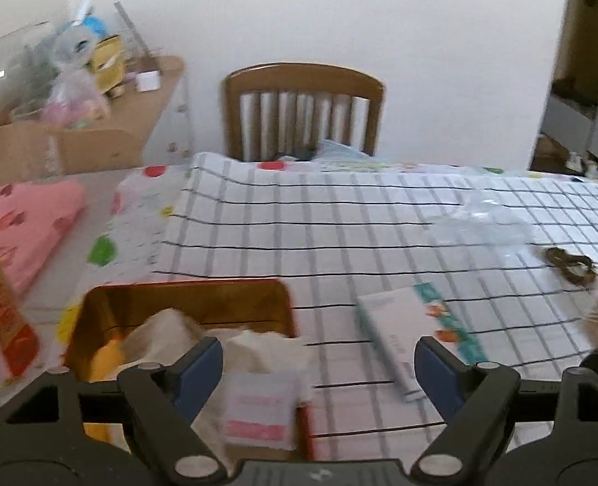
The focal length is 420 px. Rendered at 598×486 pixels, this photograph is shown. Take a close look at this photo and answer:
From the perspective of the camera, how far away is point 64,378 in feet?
0.280

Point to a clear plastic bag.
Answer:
[484, 230]

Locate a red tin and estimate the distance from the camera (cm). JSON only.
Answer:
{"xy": [182, 290], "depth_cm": 35.2}

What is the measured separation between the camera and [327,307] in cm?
41.7

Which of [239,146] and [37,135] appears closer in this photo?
[37,135]

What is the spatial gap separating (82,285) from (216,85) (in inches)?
36.74

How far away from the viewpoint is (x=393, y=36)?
1151mm

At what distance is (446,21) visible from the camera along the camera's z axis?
3.698ft

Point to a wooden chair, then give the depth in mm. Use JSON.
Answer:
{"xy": [304, 108], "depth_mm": 1210}

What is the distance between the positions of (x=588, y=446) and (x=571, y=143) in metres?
3.241

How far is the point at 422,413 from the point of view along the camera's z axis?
1.036 feet

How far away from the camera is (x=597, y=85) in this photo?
7.563 feet

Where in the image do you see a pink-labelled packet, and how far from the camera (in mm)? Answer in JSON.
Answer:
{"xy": [259, 410], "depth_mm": 261}

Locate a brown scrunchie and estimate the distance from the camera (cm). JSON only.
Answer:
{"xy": [570, 263], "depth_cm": 47.0}

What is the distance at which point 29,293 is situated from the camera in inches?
16.21

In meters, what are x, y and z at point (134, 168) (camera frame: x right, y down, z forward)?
(-0.276, -0.123, 0.650)

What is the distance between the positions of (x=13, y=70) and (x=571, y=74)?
3509 mm

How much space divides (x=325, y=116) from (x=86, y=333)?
3.398 ft

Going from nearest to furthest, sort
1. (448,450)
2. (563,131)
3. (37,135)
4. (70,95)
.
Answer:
(448,450)
(37,135)
(70,95)
(563,131)

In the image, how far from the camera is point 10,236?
46.5 centimetres

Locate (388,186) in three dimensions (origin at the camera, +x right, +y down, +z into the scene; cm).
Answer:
(13.3, -8.5, 61.1)

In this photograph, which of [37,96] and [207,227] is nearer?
[207,227]
